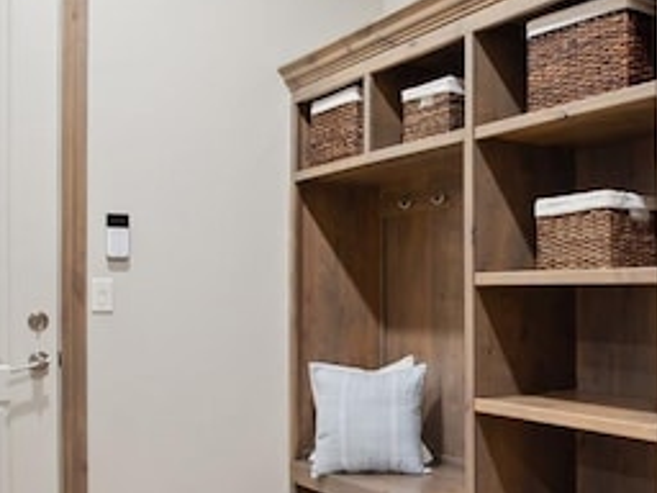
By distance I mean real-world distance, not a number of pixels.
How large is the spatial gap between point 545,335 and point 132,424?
1527mm

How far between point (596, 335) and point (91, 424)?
5.79 ft

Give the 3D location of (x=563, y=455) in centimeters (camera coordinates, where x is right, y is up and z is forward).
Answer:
(75, -67, 252)

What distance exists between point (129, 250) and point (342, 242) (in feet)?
2.78

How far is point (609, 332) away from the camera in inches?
96.8

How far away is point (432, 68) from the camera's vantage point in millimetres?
3026

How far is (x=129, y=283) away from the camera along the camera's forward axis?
3.14m

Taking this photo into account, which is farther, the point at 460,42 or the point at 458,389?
the point at 458,389

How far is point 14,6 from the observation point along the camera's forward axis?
3031 millimetres

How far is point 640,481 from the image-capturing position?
2.31 metres

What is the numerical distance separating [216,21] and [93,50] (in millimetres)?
491

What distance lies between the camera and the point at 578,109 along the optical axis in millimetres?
2064

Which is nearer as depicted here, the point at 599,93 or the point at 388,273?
the point at 599,93

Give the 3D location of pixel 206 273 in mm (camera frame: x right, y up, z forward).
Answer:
(-441, -109, 3291)

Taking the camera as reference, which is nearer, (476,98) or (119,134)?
(476,98)

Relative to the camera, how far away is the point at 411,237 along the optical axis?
340cm

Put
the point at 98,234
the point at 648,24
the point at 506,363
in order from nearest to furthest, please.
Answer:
the point at 648,24, the point at 506,363, the point at 98,234

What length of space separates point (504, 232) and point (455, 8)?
69 centimetres

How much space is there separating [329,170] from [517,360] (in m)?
1.10

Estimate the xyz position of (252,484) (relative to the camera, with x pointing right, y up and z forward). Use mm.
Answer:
(-284, -938, 3317)

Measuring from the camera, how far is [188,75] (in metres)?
3.31

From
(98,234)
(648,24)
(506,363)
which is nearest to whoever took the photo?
(648,24)

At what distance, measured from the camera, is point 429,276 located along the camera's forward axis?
3278 millimetres
